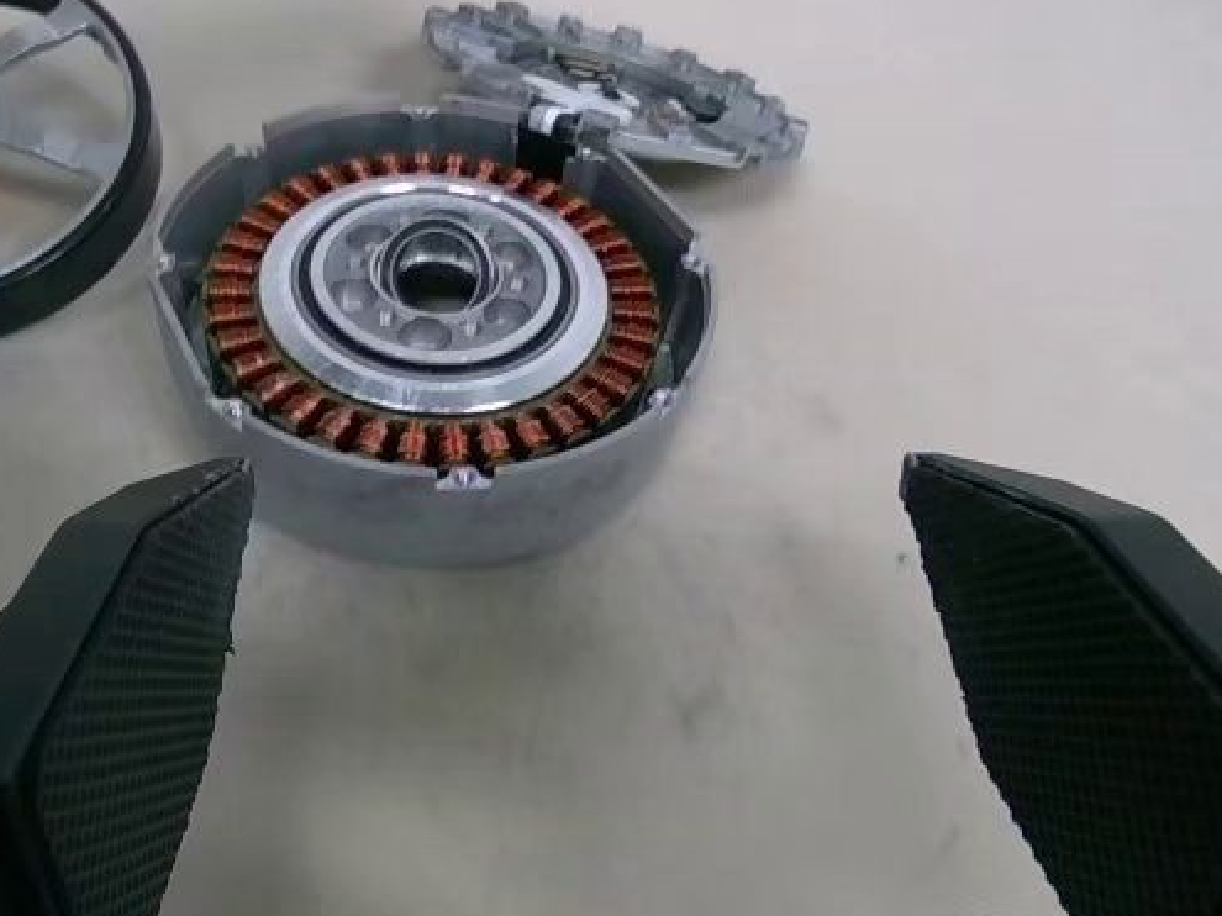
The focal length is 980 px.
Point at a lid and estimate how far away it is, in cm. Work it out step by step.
Location: (667, 107)
Edge pixels: (423, 35), (804, 139)
Size in pixels = sqrt((804 - 423)**2 + (139 - 35)**2) = 395 px
True size ~ 7.7 cm
Distance from the camera = focal length * true size / size in pixels = 980 * 7.7 / 395 = 19.1 cm
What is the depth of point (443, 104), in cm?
18.1
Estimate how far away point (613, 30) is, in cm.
20.1
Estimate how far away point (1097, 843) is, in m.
0.071
